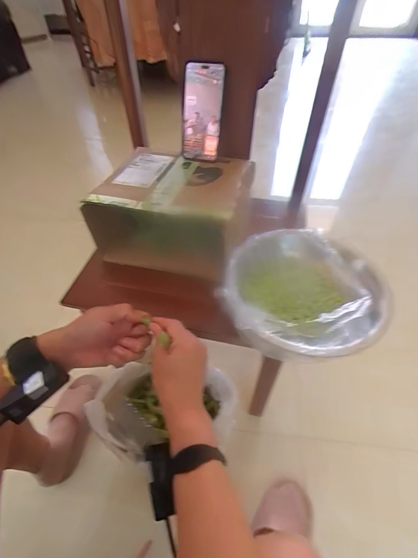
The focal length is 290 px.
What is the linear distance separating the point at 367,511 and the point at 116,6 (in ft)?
3.628

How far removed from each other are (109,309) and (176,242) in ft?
0.603

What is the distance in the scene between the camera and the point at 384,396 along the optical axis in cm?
82.0

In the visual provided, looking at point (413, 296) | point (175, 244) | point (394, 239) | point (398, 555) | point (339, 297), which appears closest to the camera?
point (339, 297)

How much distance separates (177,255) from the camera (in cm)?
53.1

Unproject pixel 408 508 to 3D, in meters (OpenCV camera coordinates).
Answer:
(0.425, 0.489, 0.627)

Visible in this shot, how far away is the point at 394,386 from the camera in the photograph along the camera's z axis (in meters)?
0.829

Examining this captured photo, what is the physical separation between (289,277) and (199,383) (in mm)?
245

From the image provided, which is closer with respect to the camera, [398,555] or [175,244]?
[175,244]

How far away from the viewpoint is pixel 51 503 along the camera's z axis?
2.315 ft

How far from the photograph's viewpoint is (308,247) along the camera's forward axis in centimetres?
53.2

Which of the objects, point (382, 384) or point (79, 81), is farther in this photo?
point (382, 384)

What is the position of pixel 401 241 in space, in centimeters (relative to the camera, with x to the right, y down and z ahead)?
(86.7, -17.0, 132.7)

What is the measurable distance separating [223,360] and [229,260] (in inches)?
19.93

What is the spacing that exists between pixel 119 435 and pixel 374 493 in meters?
0.576

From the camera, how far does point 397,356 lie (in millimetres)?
870

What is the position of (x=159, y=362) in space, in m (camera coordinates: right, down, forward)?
(-0.060, 0.102, 0.360)

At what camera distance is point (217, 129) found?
1.872ft

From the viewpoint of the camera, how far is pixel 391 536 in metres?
0.605

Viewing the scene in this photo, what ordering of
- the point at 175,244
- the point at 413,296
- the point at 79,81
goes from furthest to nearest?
the point at 413,296 → the point at 79,81 → the point at 175,244

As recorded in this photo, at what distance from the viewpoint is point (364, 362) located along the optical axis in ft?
2.857

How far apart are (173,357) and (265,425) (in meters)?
0.510
